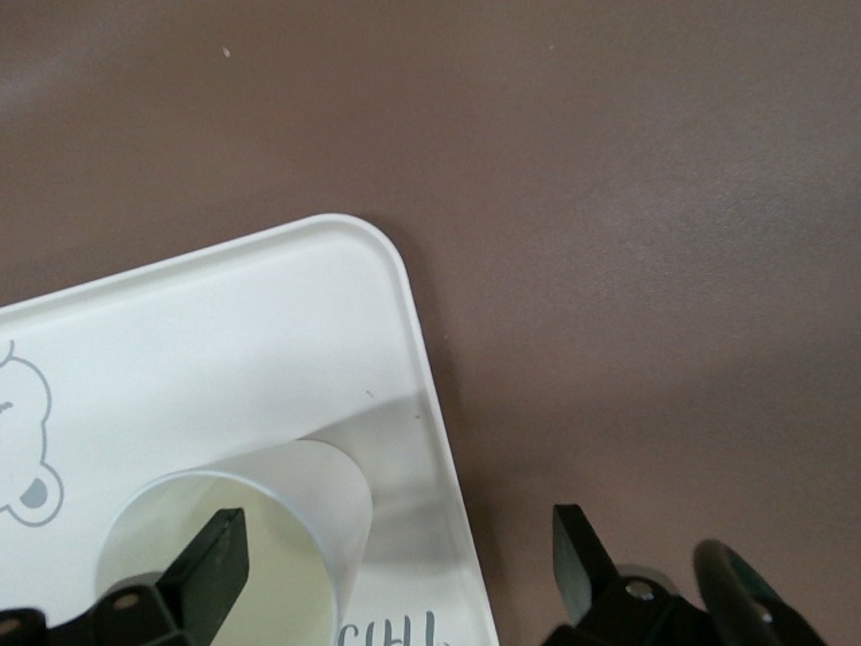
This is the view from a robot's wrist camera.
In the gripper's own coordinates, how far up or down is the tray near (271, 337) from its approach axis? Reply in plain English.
For the arm to point straight at the tray near (271, 337), its up/down shift in gripper coordinates is 4.6 centimetres up.

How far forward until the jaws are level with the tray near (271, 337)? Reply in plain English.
The forward distance from the fingertips along the approach axis to the tray near (271, 337) is 7.8 centimetres.

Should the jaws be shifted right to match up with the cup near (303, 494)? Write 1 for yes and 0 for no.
0

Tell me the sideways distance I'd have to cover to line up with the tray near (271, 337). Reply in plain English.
The sideways correction needed to align the end effector with the tray near (271, 337) is 6.2 centimetres to the left.

